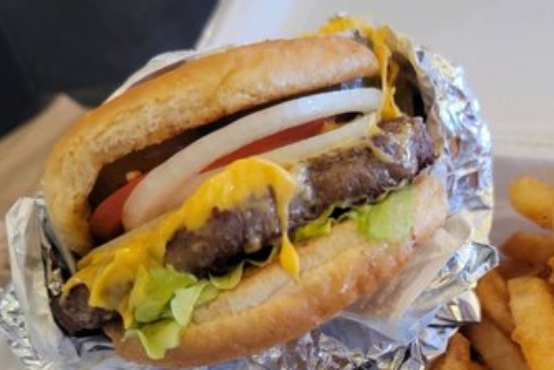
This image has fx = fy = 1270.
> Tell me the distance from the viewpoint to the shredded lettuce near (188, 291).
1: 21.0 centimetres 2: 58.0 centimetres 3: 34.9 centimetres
3
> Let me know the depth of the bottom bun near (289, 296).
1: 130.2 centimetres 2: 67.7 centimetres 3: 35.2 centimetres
3
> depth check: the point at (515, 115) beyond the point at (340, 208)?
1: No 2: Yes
2
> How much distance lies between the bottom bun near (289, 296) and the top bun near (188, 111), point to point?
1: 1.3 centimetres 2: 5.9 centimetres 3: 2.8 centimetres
2
